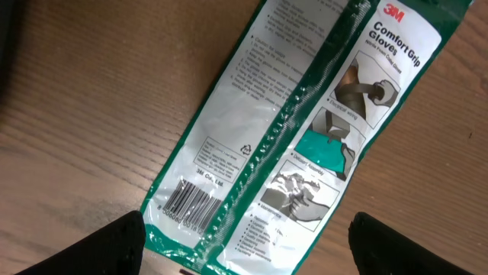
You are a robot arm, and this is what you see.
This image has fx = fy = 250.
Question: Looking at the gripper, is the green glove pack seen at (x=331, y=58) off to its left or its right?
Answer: Right

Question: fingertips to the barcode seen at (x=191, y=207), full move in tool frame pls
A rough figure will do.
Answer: Left 42 mm, down 60 mm and forward 77 mm

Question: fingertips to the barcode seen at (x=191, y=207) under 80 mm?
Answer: No

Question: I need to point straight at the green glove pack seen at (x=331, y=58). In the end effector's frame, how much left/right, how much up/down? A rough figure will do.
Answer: Right 62 mm and up 45 mm

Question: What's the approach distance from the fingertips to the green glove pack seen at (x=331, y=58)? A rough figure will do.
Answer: About 115 mm

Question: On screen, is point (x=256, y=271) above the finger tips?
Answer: No

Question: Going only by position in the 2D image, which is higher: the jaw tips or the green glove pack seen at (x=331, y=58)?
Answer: The green glove pack seen at (x=331, y=58)

